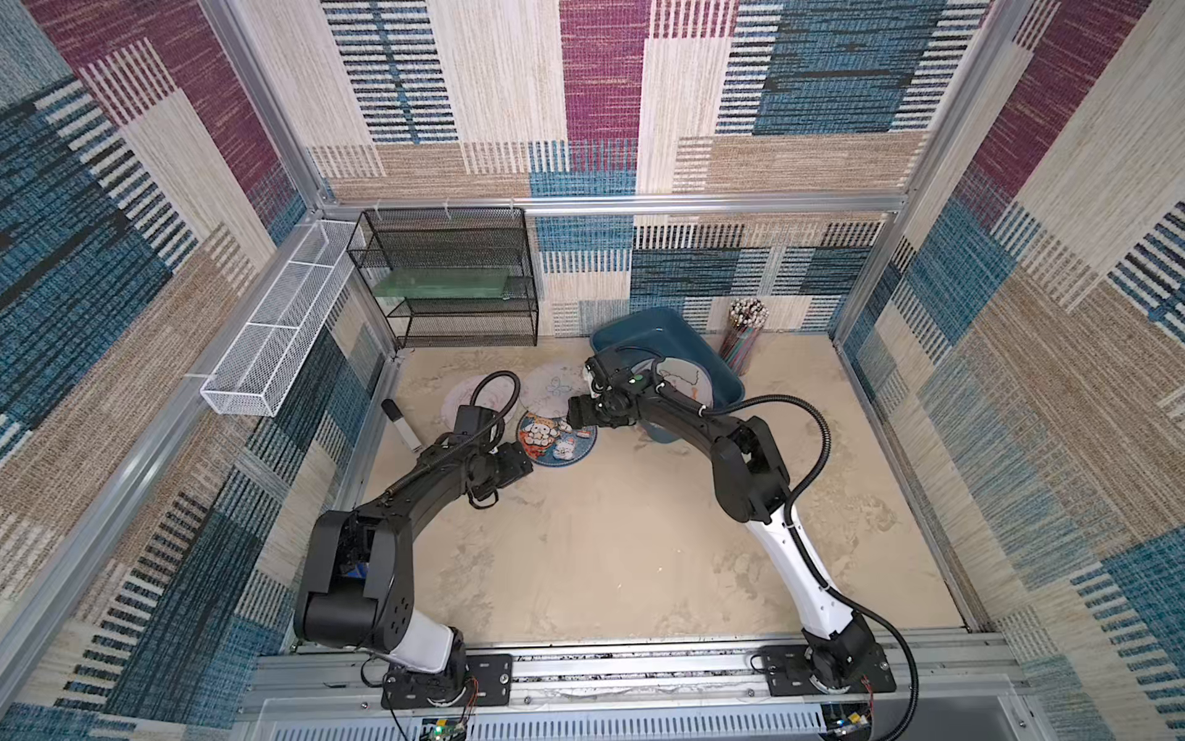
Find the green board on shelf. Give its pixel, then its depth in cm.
(403, 283), 100.2 cm
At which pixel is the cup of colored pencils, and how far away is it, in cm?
(748, 315), 102.7 cm
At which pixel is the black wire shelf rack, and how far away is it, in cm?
(445, 280), 102.7 cm
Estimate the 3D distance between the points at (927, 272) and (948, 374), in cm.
21.1
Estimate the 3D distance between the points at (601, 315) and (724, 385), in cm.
36.4
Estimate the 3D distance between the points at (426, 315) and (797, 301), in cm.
94.4
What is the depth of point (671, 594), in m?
0.845
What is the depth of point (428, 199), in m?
0.948
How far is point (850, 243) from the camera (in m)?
1.065
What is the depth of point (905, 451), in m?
1.032
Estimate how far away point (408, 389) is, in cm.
114.2
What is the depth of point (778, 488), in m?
0.659
